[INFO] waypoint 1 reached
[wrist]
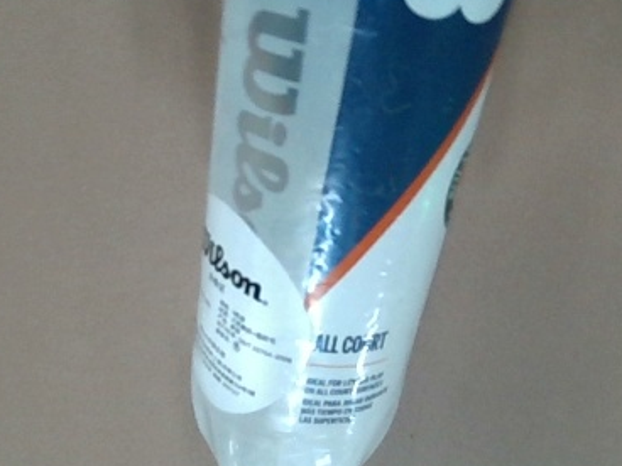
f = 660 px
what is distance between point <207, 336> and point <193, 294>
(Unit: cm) 6.4cm
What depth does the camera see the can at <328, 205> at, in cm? 16.3cm
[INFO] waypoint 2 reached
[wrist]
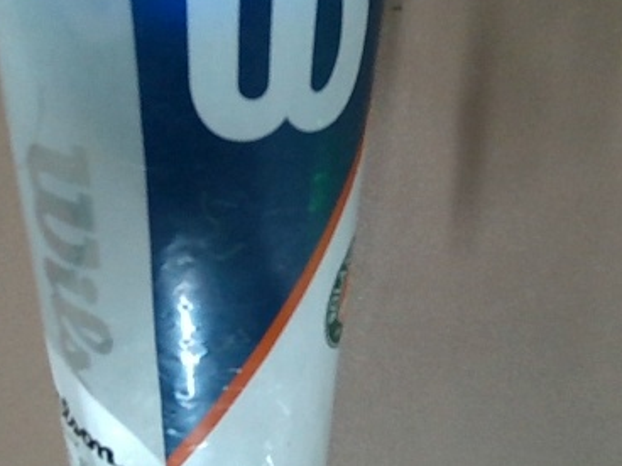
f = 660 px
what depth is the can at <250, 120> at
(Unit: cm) 10.6cm
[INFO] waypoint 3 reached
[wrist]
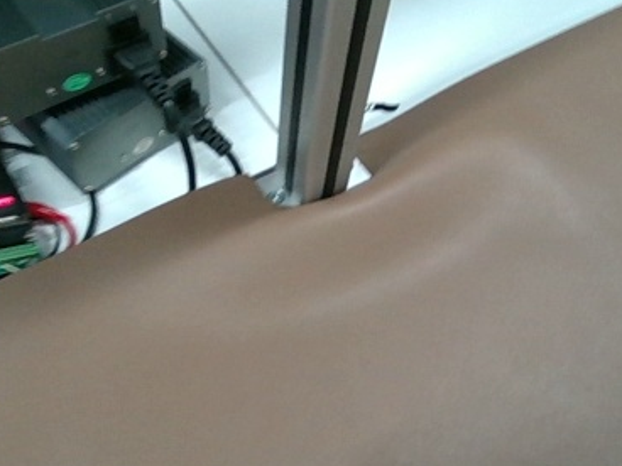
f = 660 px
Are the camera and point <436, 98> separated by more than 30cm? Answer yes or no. yes
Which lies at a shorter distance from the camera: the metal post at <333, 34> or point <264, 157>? the metal post at <333, 34>
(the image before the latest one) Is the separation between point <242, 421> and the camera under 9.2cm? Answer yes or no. no
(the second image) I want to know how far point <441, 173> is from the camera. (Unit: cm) 18.8cm
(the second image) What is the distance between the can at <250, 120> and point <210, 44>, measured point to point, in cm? 1.3cm
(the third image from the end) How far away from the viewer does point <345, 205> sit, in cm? 16.3cm
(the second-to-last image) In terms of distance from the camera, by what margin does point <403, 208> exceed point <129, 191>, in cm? 8.4cm
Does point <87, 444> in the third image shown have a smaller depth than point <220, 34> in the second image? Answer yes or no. no
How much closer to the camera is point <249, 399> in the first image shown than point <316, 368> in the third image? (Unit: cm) 20.2cm
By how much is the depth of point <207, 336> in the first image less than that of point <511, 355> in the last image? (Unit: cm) 21.4cm
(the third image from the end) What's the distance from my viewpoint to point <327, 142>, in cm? 15.7cm
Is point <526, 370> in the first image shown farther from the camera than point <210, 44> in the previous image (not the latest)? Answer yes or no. yes
